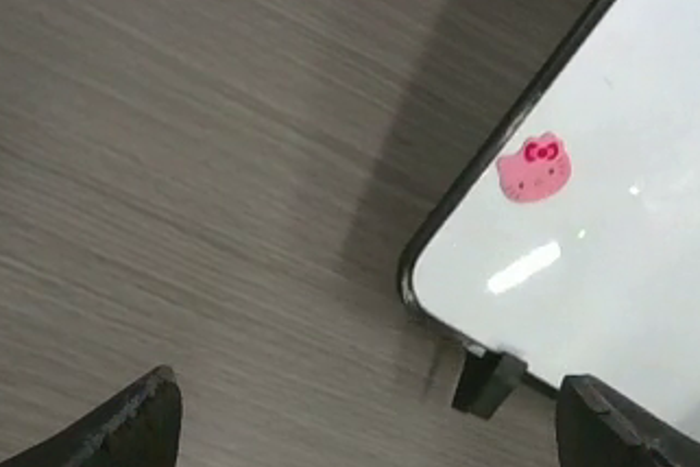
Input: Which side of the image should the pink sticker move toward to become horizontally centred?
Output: Left
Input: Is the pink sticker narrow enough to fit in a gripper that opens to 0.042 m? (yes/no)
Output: Yes
